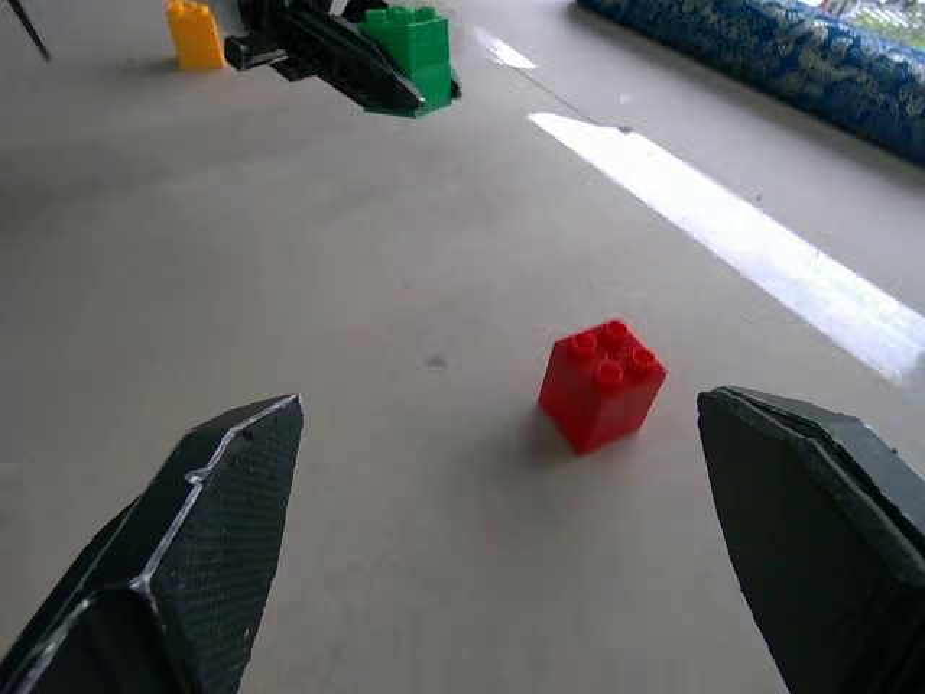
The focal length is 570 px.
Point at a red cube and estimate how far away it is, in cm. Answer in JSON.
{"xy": [601, 382], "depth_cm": 19.9}
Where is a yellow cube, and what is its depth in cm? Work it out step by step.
Pixel: (204, 58)
Opposite edges: (173, 39), (215, 29)
Size in the image = sqrt((215 - 173)^2 + (39 - 29)^2) = 43 px
True size ≈ 3.1 cm
Distance from the camera = focal length * true size / size in the image = 570 * 3.1 / 43 = 41.1 cm
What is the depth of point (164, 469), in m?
0.07
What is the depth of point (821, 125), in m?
0.47
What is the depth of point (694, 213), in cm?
35.0
